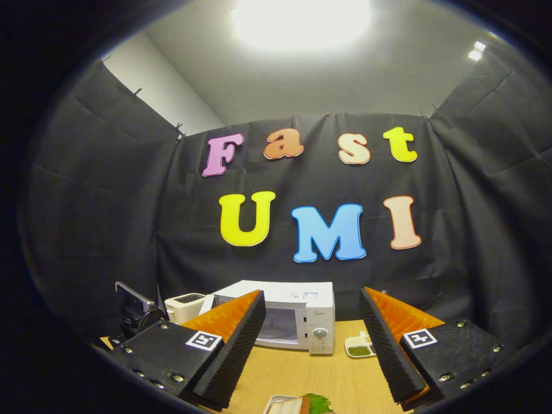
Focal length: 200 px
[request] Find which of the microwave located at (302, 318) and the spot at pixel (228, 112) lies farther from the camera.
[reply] the spot at pixel (228, 112)
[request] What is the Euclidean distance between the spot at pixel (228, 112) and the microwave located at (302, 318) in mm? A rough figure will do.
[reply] 2833 millimetres
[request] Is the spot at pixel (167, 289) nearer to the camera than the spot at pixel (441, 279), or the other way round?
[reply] the spot at pixel (441, 279)
